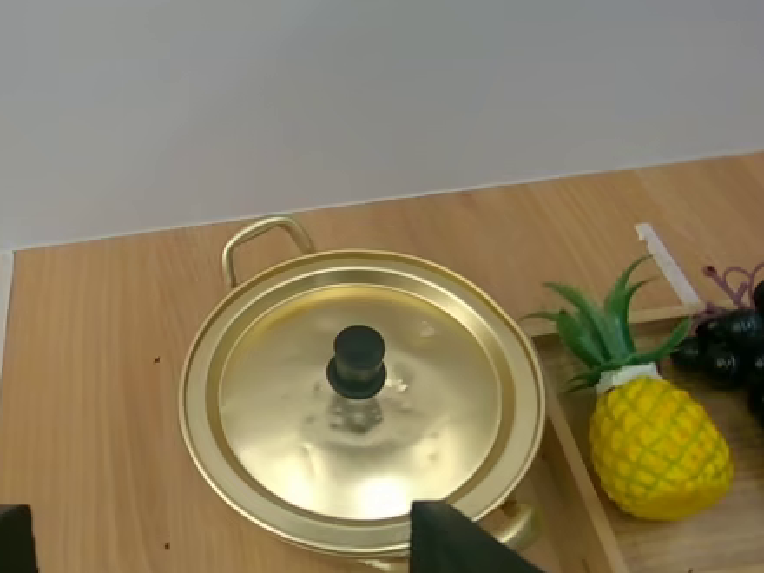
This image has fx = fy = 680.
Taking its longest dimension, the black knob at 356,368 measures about 3 centimetres.
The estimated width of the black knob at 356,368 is 2 centimetres.
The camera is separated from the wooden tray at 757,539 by 33 centimetres.
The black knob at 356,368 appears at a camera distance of 30 centimetres.
